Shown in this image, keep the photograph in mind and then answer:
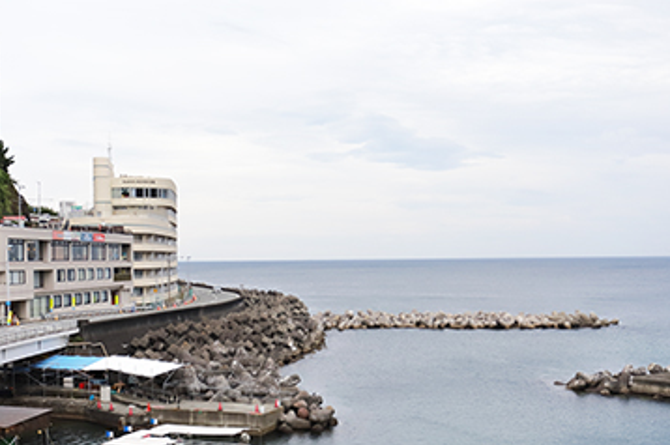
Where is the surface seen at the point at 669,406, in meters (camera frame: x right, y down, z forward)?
(24.53, 13.58, 56.24)

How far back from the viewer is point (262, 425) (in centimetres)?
4509

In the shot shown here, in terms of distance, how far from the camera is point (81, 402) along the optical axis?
48.9 m

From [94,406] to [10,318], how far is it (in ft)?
41.7

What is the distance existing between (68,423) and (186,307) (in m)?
28.9

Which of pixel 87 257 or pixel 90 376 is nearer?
pixel 90 376

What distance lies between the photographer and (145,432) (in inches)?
1556

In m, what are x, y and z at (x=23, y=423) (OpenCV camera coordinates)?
(-14.23, 9.20, 34.47)

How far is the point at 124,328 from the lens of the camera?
199 feet

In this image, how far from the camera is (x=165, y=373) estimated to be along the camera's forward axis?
49324 mm

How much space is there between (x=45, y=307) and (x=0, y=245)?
7.79 metres

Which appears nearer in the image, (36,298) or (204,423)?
(204,423)

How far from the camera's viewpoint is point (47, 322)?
55.6 metres

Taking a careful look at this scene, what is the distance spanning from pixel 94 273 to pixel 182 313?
8.98 m

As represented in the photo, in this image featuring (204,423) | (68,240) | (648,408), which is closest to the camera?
(204,423)

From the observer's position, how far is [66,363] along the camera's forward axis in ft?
167

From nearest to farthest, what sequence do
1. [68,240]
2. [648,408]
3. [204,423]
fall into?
[204,423] < [648,408] < [68,240]

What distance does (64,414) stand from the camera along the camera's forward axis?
4863 cm

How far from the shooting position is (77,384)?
169 feet

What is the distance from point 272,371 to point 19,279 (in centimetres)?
2090

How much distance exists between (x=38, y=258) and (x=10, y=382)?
13.1 m

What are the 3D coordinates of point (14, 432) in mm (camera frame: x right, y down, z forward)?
(-14818, 9725, 34815)

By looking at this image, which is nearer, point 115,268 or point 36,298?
point 36,298
